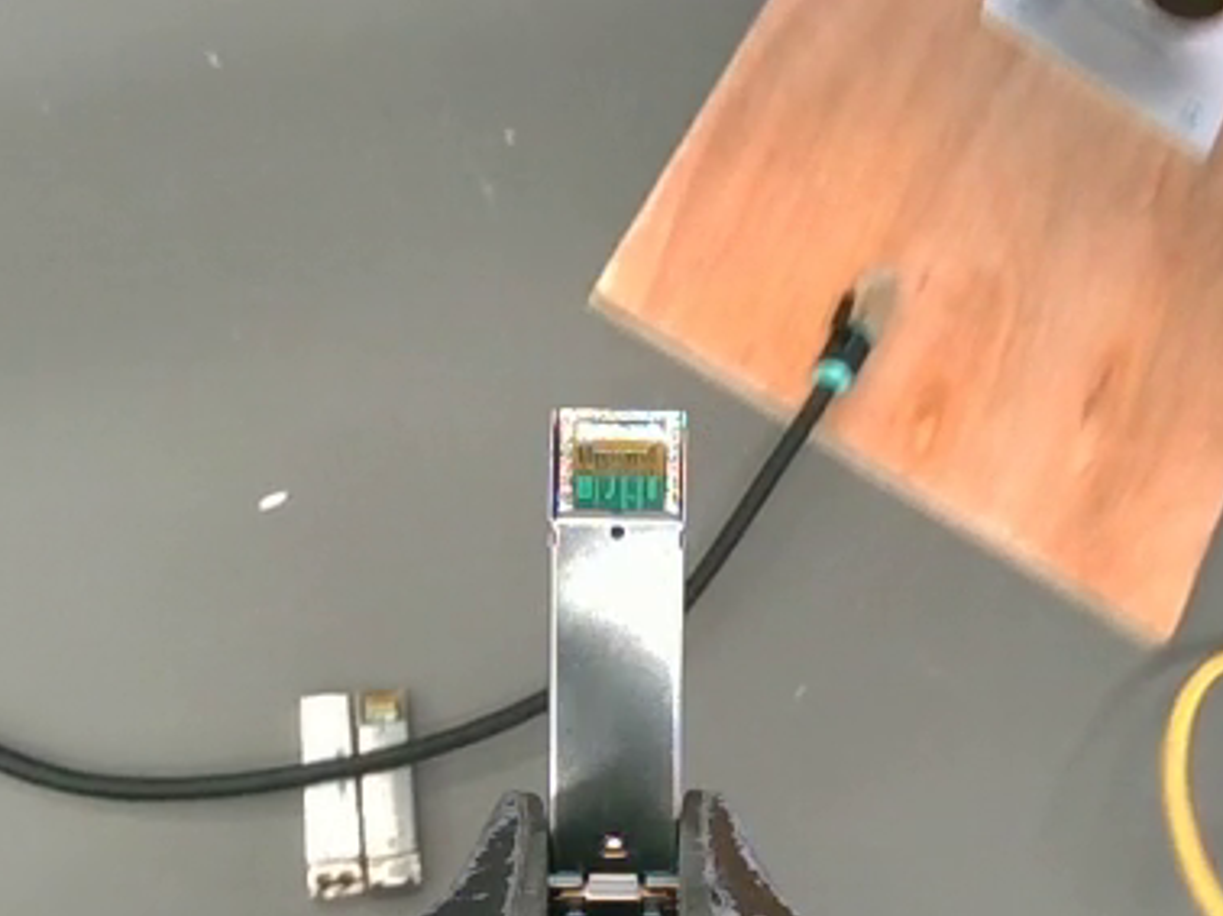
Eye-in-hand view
- Figure out whether the narrow silver bar at pixel column 616, row 483 or the brown board is nearer the camera. Answer in JSON.
- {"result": "narrow silver bar"}
- Guess the length of the narrow silver bar at pixel column 616, row 483. Use cm. Answer in JSON.
- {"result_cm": 4.7}
- I'm about to grab the narrow silver bar at pixel column 616, row 483. How wide is it, in cm? Answer in JSON.
- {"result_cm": 1.3}
